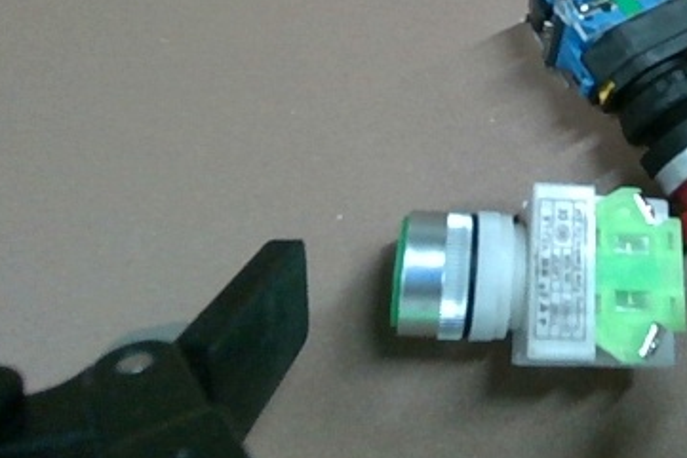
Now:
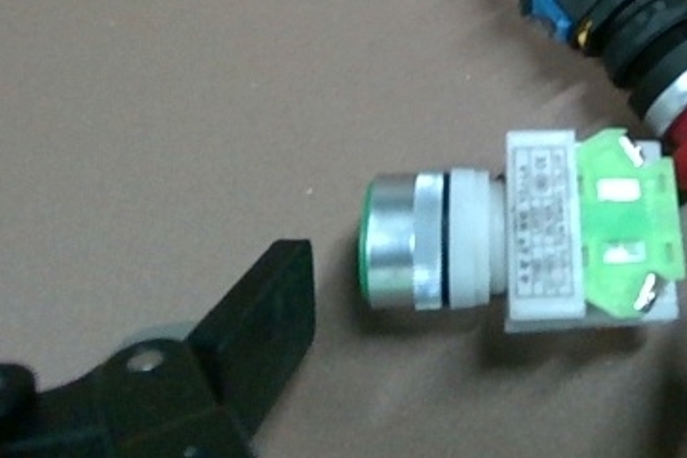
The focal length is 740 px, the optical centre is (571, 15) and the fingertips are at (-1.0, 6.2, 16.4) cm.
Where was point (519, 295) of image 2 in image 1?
[537, 335]
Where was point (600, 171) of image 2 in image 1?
[615, 226]
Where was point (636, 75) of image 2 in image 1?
[651, 136]
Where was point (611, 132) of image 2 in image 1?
[627, 190]
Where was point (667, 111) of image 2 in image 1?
[677, 173]
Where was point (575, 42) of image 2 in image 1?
[596, 98]
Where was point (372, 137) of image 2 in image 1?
[400, 170]
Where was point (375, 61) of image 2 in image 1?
[407, 97]
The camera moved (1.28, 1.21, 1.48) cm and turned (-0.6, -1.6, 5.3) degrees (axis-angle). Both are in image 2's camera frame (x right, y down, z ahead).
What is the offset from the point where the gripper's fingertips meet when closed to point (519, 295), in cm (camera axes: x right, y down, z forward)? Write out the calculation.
In image 1: (537, 335)
Lens distortion: small
With the camera's turn undone = (537, 335) rotated by (0.6, 1.6, -5.3) degrees = (587, 327)
Shift in x = 587 - 519 = 68 px
Pixels from centre = 587 - 571 = 16 px
Depth = (focal length * move right - pixels from centre * move ahead) / shift = (740 * 1.28 - 16 * 1.48) / 68 = (947.2 - 23.68) / 68 = 923.52 / 68 = 13.6 cm
Right of the camera = (x - centre x) * depth / focal length = (519 - 571) * 13.6 / 740 = -1.0 cm
Down from the camera = (y - centre y) * depth / focal length = (295 - 15) * 13.6 / 740 = 5.1 cm
Offset = (right, down, depth) - fingertips = (-1.0, 5.1, 13.6) - (-1.0, 6.2, 16.4) = (0.0, -1.1, -2.8) cm
Between the fingers? maybe
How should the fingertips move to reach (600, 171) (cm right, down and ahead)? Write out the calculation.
In image 1: (615, 226)
Lens distortion: small
With the camera's turn undone = (615, 226) rotated by (0.6, 1.6, -5.3) degrees = (655, 212)
Shift in x = 655 - 600 = 55 px
Pixels from centre = 655 - 571 = 84 px
Depth = (focal length * move right - pixels from centre * move ahead) / shift = (740 * 1.28 - 84 * 1.48) / 55 = (947.2 - 124.32) / 55 = 822.88 / 55 = 15.0 cm
Right of the camera = (x - centre x) * depth / focal length = (600 - 571) * 15.0 / 740 = 0.6 cm
Down from the camera = (y - centre y) * depth / focal length = (171 - 15) * 15.0 / 740 = 3.2 cm
Offset = (right, down, depth) - fingertips = (0.6, 3.2, 15.0) - (-1.0, 6.2, 16.4) = (1.6, -3.0, -1.4) cm
Between the fingers? no
